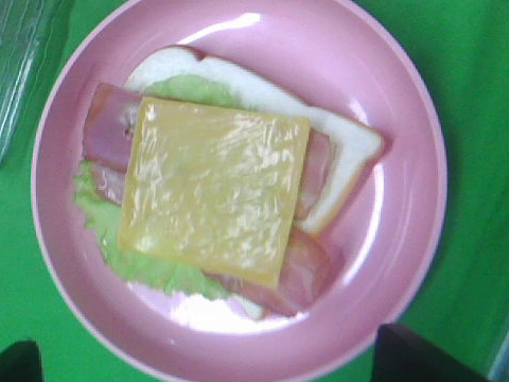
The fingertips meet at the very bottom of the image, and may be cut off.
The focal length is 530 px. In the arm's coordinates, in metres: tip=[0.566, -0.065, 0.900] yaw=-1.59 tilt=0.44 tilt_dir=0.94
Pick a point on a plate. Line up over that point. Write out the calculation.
Plate: pixel (322, 48)
Spot straight below the gripper: (295, 268)
Gap right in the picture ≈ 0.005 m
Gap up in the picture ≈ 0.103 m
Picture right, in the arm's axes = (cos(yaw), sin(yaw)) = (cos(-1.59), sin(-1.59)) = (-0.019, -1.000)
Picture up, in the arm's axes = (-sin(yaw), cos(yaw)) = (1.000, -0.019)
Move = gap right × picture right + gap up × picture up = 0.005 × (-0.019, -1.000) + 0.103 × (1.000, -0.019) = (0.103, -0.007) m
New position = tip + move = (0.566, -0.065) + (0.103, -0.007) = (0.669, -0.072) m
Length of the move = √(0.103² + (-0.007)²) = 0.103 m
Lined up before the move (within 0.02 m)? 0.103 ≥ 0.02, so no
